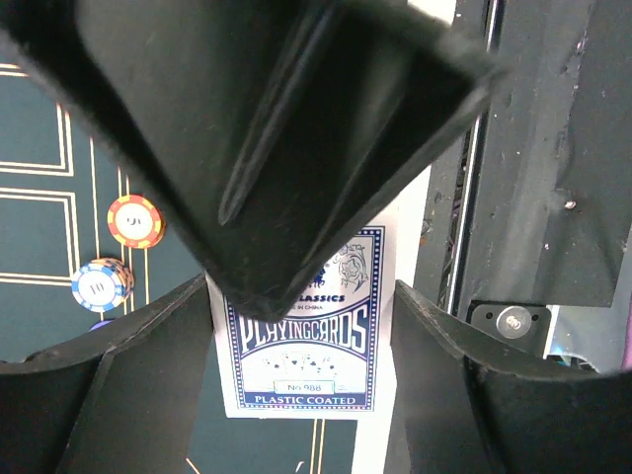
1. From the camera's point of view, which is nearer: the point at (457,186) or the point at (81,395)? Return JSON.
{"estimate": "point at (81,395)"}
2. how far away is the point at (62,308) from the point at (484,310)
(Unit: cm) Return JSON.
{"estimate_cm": 36.0}
3. Along the viewing direction, how far away is the point at (484,310)? (Unit: cm) Return JSON.
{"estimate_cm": 32.9}
